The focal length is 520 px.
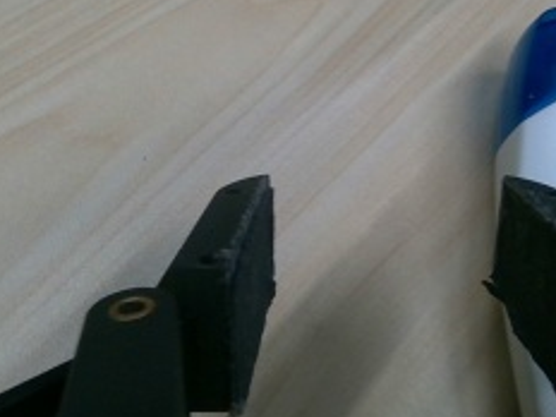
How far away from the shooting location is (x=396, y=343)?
129 millimetres

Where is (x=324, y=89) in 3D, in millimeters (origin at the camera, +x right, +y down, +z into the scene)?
(14, -36, 156)

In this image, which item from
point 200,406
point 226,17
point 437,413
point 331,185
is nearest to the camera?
point 200,406

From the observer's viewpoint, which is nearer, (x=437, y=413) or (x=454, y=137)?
(x=437, y=413)

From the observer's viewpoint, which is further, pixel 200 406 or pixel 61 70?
pixel 61 70

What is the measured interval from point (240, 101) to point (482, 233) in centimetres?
7.9

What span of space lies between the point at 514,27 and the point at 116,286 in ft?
0.496

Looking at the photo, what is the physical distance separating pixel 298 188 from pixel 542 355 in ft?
0.261

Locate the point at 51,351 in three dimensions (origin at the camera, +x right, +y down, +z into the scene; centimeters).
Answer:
(-5.0, 3.2, 12.6)

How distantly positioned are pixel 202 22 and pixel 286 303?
9.1cm

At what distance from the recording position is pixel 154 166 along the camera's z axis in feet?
0.472

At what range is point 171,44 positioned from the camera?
15.9cm

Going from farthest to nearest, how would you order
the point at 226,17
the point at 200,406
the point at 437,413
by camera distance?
the point at 226,17
the point at 437,413
the point at 200,406

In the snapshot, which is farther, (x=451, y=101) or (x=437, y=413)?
(x=451, y=101)

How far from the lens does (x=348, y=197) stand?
14.3 cm

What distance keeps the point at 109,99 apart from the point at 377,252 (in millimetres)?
86

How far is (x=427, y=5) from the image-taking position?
17.2 cm

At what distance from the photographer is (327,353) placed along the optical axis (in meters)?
0.127

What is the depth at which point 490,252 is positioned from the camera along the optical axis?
5.46 inches

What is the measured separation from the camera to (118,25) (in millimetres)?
161

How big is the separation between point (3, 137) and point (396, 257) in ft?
0.356

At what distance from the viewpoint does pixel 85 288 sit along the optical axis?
0.131m

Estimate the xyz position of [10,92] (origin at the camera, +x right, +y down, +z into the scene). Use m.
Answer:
(-0.073, -0.032, 0.150)
